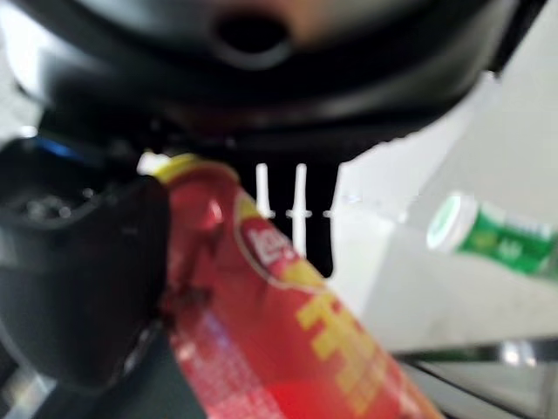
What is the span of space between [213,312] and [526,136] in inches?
20.62

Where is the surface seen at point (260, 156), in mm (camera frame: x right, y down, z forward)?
(-5, -18, 75)

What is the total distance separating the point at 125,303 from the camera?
6.1 centimetres

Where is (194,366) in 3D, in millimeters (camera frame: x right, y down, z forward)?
(-23, 40, 72)

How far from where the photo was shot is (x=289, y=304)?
0.238 ft

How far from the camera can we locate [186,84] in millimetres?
49

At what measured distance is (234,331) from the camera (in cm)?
7.0

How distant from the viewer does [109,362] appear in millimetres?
58

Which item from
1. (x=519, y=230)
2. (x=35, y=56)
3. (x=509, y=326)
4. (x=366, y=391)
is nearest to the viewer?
(x=35, y=56)

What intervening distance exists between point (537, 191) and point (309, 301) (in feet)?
1.273

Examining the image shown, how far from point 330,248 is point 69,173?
0.103 meters

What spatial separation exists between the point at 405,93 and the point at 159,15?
1.88 inches

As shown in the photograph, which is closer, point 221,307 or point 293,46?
point 293,46

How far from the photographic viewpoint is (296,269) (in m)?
0.079

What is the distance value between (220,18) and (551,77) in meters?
0.537

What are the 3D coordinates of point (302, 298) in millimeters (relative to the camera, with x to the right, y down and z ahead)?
(7, 22, 74)

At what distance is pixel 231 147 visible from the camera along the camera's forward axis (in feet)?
0.220

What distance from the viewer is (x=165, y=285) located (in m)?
0.074

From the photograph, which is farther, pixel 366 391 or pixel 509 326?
pixel 509 326

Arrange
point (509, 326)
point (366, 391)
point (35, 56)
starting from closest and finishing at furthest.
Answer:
point (35, 56) → point (366, 391) → point (509, 326)

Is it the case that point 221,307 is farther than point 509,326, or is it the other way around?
point 509,326

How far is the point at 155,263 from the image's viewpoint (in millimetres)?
66

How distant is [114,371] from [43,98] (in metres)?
0.061
